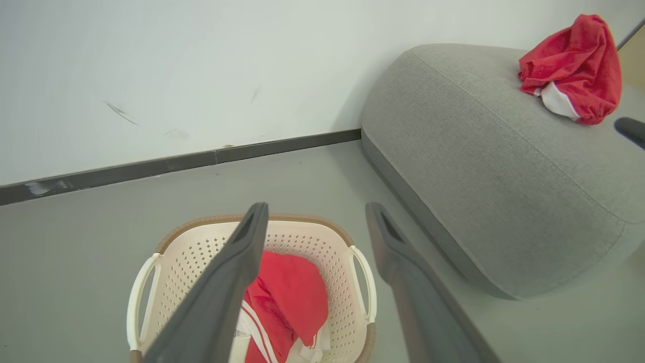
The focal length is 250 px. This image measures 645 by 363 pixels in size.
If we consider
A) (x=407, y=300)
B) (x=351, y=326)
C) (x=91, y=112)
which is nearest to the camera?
(x=407, y=300)

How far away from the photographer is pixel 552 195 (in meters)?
0.354

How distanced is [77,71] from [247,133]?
322mm

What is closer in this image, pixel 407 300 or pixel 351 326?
pixel 407 300

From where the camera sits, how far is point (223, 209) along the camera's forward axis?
53.9 centimetres

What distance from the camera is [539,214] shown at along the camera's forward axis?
0.366 m

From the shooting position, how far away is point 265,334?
371mm

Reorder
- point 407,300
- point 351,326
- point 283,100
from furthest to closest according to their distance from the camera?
point 283,100
point 351,326
point 407,300

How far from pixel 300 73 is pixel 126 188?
1.485 ft

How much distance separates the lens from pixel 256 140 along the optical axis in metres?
0.647

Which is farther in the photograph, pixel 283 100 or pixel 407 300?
pixel 283 100

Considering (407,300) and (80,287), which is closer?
(407,300)

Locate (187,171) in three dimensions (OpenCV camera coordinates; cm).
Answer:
(-32.0, -0.4, 58.4)

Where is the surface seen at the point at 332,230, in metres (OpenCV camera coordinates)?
(0.018, 0.095, 0.407)

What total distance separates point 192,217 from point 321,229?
0.287m

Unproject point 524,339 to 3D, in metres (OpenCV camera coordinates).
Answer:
(0.441, 0.361, 0.509)

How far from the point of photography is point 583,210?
1.089 feet

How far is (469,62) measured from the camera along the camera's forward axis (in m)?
0.489

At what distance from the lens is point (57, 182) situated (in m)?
0.470

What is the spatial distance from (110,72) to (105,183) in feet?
0.841

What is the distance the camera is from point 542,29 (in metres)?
0.803

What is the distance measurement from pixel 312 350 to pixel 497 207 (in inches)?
15.09

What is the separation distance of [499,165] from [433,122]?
5.60 inches
